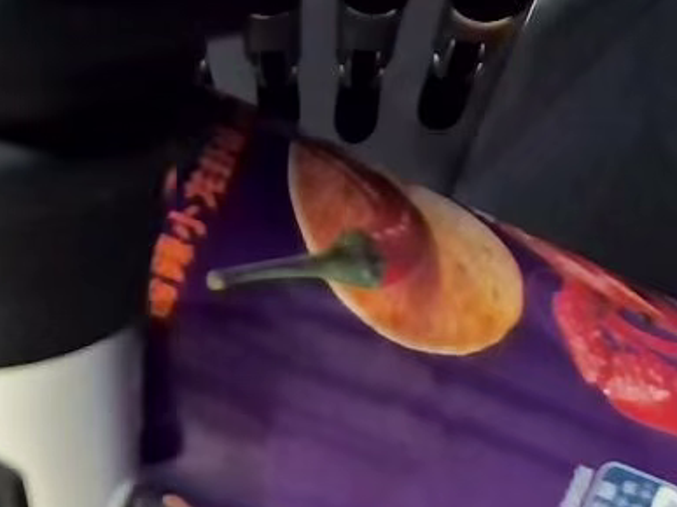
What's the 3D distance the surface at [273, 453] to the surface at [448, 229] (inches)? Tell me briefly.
Roughly 1.9 in in a straight line.
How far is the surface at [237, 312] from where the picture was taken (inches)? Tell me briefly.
Approximately 2.9 in.
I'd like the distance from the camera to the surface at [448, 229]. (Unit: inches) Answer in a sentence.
I'd say 3.8 in.
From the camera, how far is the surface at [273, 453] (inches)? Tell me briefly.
About 3.0 in from the camera.
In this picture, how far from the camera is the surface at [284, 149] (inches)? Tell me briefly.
Somewhere near 3.3 in.
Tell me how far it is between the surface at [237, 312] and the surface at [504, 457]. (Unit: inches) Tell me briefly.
Just about 2.0 in.
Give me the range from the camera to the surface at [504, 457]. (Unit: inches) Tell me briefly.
Maybe 3.7 in.
